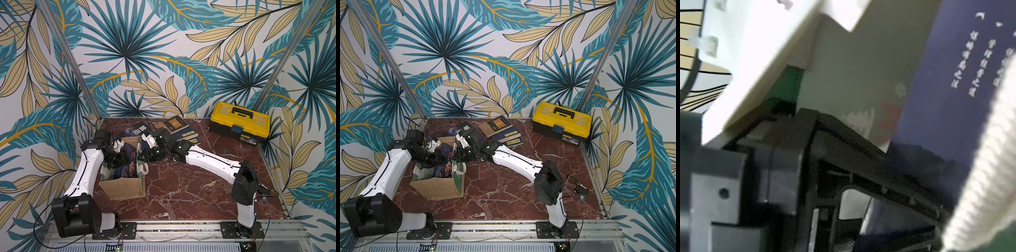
How far apart, point to point, are the surface at (822, 196) and the surface at (708, 246)? Answer: Approximately 3.8 centimeters.
Does the camera see the surface at (827, 216) from a shorter distance than the surface at (708, 246)? Return a boolean. Answer: false
How far is it from the surface at (930, 155) over to the surface at (768, 178)? Answer: The distance is about 6.5 centimeters.
Need depth of the surface at (822, 196) from the camera. Answer: 12.7 centimeters.
The surface at (768, 178) nearer to the lens than the surface at (930, 155)? Return a boolean. Answer: true
How far does the surface at (827, 216) sit from the surface at (900, 219)? Answer: Just about 3.7 centimeters.
Could you estimate how far the surface at (900, 219) is from the camera? Answer: I'd estimate 15.1 centimeters.
